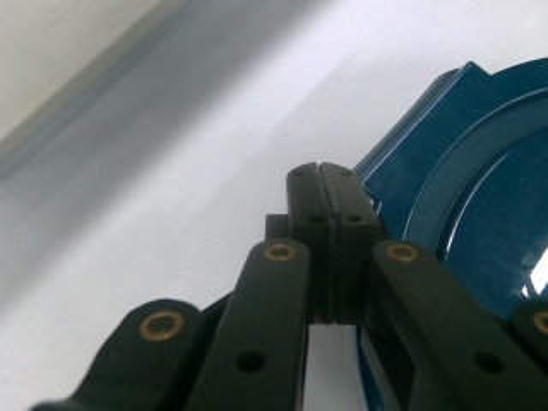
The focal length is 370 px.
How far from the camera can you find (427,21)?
180mm

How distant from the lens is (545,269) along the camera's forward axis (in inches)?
3.89

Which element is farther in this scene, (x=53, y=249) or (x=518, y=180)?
(x=53, y=249)

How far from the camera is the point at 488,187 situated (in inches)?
3.92

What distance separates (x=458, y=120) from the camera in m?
0.10

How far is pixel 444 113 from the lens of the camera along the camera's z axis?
10.0 cm

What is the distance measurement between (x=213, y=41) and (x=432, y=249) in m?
0.14

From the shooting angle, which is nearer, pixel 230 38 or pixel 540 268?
pixel 540 268

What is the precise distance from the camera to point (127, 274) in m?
0.15

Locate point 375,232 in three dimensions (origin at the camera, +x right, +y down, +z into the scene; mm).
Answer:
(23, 6, 84)

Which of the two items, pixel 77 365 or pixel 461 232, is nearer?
pixel 461 232

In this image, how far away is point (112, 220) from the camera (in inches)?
6.23

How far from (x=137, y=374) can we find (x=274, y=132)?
129mm

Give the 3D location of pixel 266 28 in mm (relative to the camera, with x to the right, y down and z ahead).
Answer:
(-3, -84, 176)

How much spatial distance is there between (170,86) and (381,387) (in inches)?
5.83

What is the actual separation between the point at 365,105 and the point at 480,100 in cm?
7.5

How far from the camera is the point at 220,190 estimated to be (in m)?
0.16

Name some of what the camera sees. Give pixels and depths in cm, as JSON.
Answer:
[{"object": "blue lid", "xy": [531, 206], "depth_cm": 9.9}]
